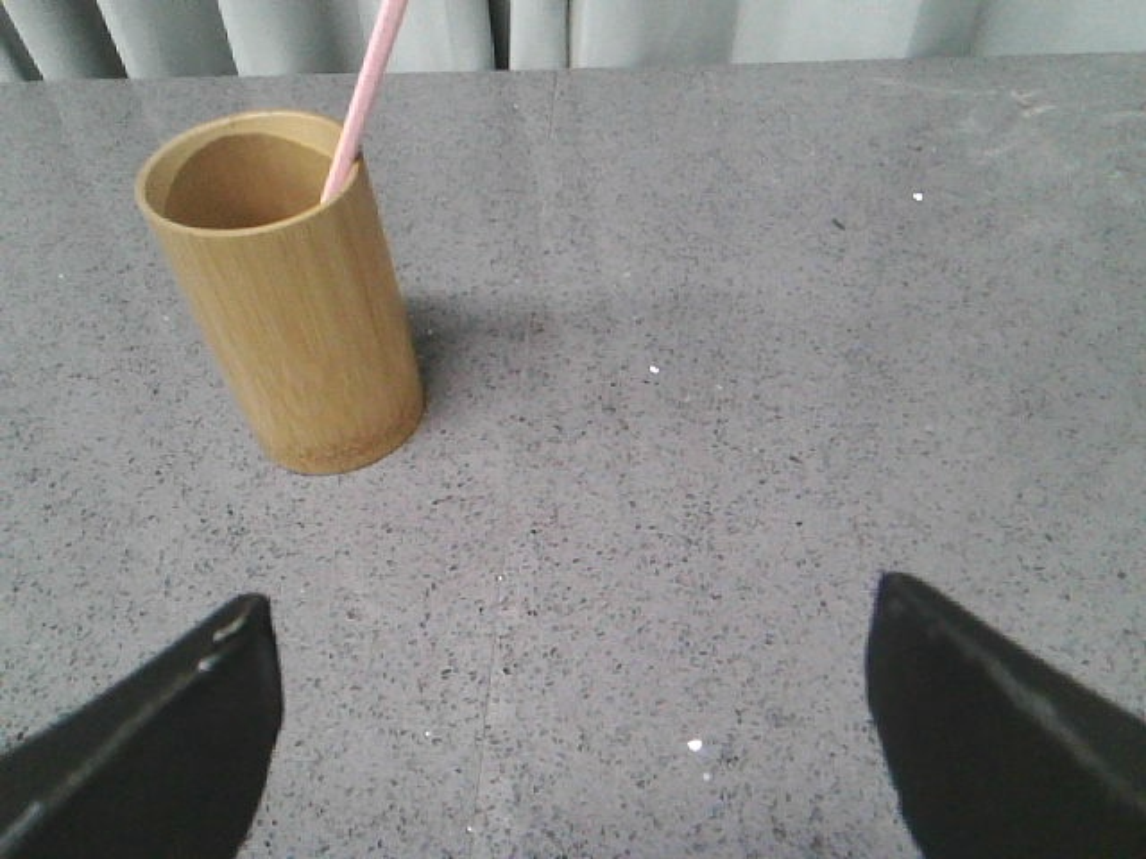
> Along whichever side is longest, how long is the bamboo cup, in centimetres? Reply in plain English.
The true length of the bamboo cup, not its pixel size, is 14.6 centimetres.
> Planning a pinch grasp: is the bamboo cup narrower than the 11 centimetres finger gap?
yes
